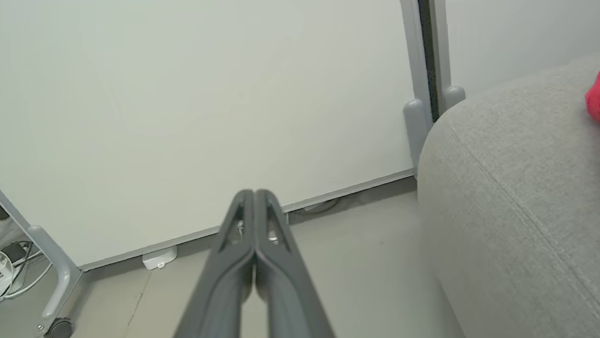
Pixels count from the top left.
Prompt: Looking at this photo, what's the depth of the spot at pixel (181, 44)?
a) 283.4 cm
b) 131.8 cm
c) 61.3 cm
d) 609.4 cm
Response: c

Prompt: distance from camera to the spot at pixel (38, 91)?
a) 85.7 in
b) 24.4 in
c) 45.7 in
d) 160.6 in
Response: b

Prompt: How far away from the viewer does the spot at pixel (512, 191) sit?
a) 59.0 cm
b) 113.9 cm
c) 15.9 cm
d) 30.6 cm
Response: d

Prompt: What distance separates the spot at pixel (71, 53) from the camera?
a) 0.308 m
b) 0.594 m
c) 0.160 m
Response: b

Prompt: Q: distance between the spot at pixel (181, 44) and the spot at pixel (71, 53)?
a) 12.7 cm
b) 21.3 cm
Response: b

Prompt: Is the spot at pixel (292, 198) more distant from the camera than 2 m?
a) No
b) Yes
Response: a

